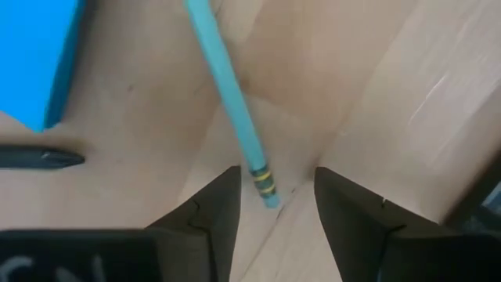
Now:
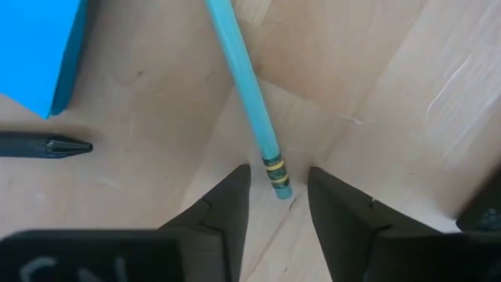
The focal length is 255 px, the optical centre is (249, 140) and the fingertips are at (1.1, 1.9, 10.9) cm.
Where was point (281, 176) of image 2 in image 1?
[268, 186]
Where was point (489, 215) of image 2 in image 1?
[470, 222]
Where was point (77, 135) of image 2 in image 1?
[70, 148]
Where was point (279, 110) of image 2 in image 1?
[266, 123]
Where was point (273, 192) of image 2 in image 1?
[261, 200]
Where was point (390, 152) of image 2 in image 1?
[371, 163]
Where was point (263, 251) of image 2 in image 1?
[253, 258]
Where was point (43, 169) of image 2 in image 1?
[40, 178]
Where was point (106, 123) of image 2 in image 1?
[98, 135]
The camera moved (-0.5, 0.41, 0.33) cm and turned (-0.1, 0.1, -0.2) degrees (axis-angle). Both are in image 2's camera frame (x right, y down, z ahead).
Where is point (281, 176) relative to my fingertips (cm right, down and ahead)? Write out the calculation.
Same point in image 1: (268, 186)
Lens distortion: small
Corrected for the turn = (268, 186) rotated by (0.1, -0.1, 0.2) degrees = (267, 186)
Disparity in x = 267 − 281 = -14 px
Pixels from centre = 267 − 249 = 18 px
Depth = (focal length × move right − pixels from centre × move ahead) / disparity = (255 × (-0.5) − 18 × 0.33) / (-14) = (-127.5 − 5.94) / (-14) = -133.44 / (-14) = 9.5 cm
Right of the camera = (x − centre x) × depth / focal length = (281 − 249) × 9.5 / 255 = 1.2 cm
Down from the camera = (y − centre y) × depth / focal length = (176 − 140) × 9.5 / 255 = 1.3 cm
Offset = (right, down, depth) − fingertips = (1.2, 1.3, 9.5) − (1.1, 1.9, 10.9) = (0.1, -0.6, -1.4) cm
Would closing now pinch that exact spot? yes
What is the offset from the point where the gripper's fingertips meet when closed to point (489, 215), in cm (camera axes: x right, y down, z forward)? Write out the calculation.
Same point in image 1: (470, 222)
Lens distortion: small
Corrected for the turn = (470, 222) rotated by (0.1, -0.1, 0.2) degrees = (469, 222)
Disparity in x = 469 − 489 = -20 px
Pixels from centre = 469 − 249 = 220 px
Depth = (focal length × move right − pixels from centre × move ahead) / disparity = (255 × (-0.5) − 220 × 0.33) / (-20) = (-127.5 − 72.6) / (-20) = -200.1 / (-20) = 10.0 cm
Right of the camera = (x − centre x) × depth / focal length = (489 − 249) × 10.0 / 255 = 9.4 cm
Down from the camera = (y − centre y) × depth / focal length = (215 − 140) × 10.0 / 255 = 2.9 cm
Offset = (right, down, depth) − fingertips = (9.4, 2.9, 10.0) − (1.1, 1.9, 10.9) = (8.3, 1.0, -0.9) cm
Would closing now pinch that exact spot? no
